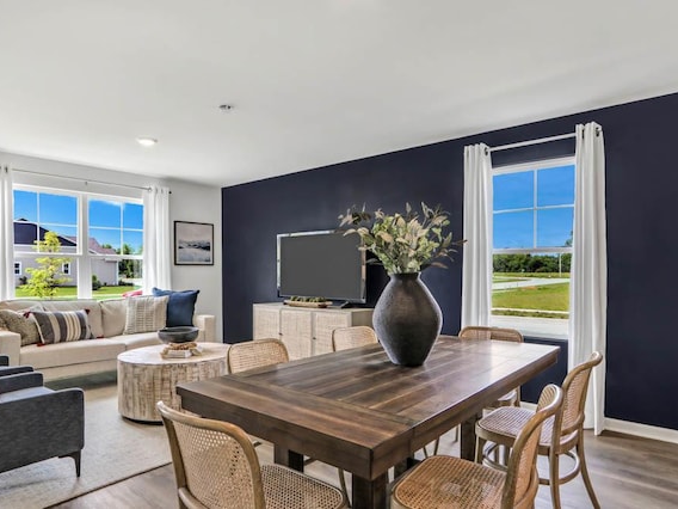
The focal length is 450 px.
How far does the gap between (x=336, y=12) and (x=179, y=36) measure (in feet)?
2.89

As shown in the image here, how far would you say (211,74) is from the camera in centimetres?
292

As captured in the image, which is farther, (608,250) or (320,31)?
(608,250)

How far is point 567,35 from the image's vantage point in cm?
238

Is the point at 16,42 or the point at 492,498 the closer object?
the point at 492,498

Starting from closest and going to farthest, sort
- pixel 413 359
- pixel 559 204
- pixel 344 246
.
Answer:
pixel 413 359 → pixel 559 204 → pixel 344 246

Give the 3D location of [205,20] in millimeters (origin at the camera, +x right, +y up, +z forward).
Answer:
(-673, 1184, 2285)

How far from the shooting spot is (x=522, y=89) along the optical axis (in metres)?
3.11

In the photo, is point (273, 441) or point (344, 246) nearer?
point (273, 441)

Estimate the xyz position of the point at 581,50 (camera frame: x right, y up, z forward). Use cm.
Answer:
(141, 118, 255)

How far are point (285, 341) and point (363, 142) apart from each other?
239 cm

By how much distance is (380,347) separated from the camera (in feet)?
7.89

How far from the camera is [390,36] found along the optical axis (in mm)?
2425

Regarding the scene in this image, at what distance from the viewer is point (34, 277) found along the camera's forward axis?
5156 millimetres

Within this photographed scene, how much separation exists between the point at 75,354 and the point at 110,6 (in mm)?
3459

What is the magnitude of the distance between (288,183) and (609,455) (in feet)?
15.0

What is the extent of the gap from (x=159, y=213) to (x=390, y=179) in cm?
321

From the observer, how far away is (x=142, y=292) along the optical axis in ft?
19.6

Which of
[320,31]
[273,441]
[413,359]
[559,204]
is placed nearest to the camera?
[273,441]

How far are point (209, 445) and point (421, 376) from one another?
87cm

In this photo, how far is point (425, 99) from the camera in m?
3.35

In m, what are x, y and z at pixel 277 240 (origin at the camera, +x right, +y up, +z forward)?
(-0.80, 0.18, 5.85)

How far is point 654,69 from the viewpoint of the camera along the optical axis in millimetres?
2774
